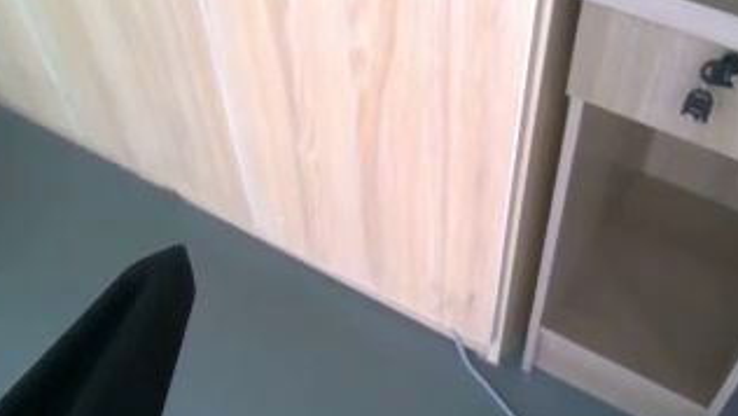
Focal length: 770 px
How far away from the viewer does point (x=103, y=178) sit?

146.2cm

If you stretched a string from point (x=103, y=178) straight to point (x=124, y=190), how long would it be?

5.1cm

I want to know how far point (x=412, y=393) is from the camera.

115.8cm

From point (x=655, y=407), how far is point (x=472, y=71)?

56.9cm

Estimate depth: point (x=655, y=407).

105.7cm

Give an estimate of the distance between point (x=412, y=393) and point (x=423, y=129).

44.7cm

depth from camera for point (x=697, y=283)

112.8cm

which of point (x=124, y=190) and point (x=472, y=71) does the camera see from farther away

point (x=124, y=190)

